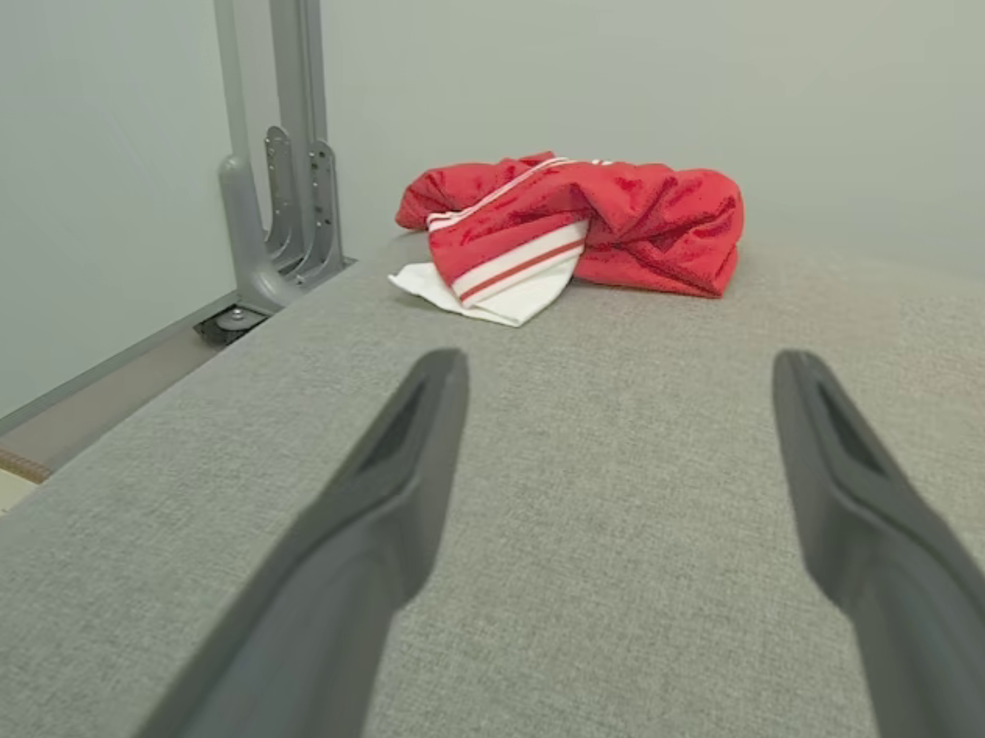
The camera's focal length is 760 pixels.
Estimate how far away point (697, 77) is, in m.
0.743
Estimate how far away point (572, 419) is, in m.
0.316
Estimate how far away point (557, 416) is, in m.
0.317
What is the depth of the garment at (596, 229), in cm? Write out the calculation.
Actual size ~ 17.0 cm
Edges: (432, 252), (743, 210)
Apparent size = sqrt((743 - 432)**2 + (252 - 210)**2) = 314 px
Distance from the camera = focal length * actual size / apparent size = 760 * 17.0 / 314 = 41.1 cm
